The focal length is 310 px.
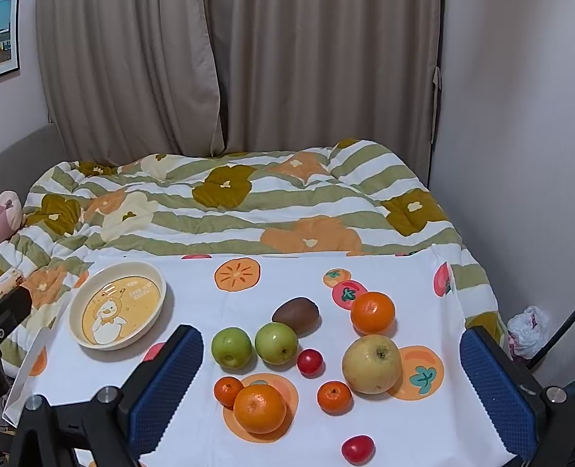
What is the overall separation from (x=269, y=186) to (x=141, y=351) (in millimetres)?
754

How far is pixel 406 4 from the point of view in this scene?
40.33 inches

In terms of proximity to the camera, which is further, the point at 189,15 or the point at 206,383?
the point at 189,15

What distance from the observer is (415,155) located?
1.45 meters

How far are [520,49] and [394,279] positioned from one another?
2.766ft

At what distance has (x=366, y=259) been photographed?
1.751 ft

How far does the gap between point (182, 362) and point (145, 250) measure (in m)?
0.93

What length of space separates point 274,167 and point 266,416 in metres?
1.09

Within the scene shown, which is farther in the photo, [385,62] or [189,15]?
[385,62]

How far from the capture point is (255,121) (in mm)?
1427

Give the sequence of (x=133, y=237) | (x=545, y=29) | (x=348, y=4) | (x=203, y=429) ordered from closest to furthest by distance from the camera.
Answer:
(x=203, y=429)
(x=545, y=29)
(x=133, y=237)
(x=348, y=4)

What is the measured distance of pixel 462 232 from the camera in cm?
114.3

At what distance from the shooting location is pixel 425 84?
1.22 metres

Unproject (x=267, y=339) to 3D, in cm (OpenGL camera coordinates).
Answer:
(-2.7, -12.9, -35.9)

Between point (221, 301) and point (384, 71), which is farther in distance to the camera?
point (384, 71)

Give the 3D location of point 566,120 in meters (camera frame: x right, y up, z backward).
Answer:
(0.691, 0.303, -0.489)

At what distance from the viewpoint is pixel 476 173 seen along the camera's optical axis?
1.01 metres

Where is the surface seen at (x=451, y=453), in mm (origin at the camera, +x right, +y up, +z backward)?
(171, -244, -234)

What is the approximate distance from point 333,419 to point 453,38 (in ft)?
4.77

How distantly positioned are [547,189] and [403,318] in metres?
0.62

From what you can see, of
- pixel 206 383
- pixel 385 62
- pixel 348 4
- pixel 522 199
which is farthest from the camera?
pixel 385 62

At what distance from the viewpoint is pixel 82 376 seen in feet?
1.16

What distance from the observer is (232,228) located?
3.146ft
